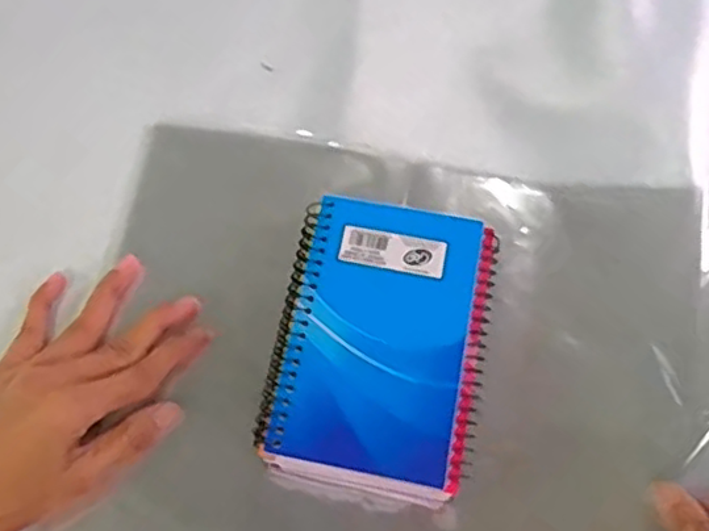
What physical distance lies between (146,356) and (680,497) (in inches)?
10.77

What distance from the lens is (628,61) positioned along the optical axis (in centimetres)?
47.7

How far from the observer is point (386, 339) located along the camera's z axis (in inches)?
13.88

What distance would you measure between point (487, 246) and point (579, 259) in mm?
74

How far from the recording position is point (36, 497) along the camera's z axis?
1.120 feet

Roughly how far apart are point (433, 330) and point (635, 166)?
0.176 metres

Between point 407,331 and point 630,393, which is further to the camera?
point 630,393

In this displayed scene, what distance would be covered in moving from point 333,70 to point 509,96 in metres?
0.110

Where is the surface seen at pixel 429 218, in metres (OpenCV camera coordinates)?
(0.036, -0.023, 0.373)

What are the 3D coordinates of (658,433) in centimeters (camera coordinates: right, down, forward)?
(15.0, 8.3, 38.4)

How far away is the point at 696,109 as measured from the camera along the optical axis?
1.504 ft

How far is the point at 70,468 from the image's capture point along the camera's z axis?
1.149 feet

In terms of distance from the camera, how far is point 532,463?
390mm

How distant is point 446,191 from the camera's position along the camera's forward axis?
0.440 metres

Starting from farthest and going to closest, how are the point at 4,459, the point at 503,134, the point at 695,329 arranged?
the point at 503,134, the point at 695,329, the point at 4,459

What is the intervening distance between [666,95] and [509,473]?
0.245 m

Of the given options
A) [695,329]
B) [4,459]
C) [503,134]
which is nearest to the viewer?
[4,459]

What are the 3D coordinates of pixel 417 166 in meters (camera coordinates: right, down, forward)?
(0.036, -0.058, 0.443)

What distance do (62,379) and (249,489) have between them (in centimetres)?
11.9

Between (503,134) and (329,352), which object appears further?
(503,134)

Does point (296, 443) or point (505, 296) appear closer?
point (296, 443)

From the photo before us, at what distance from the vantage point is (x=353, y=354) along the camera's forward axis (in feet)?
1.146

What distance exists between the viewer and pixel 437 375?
0.345 m
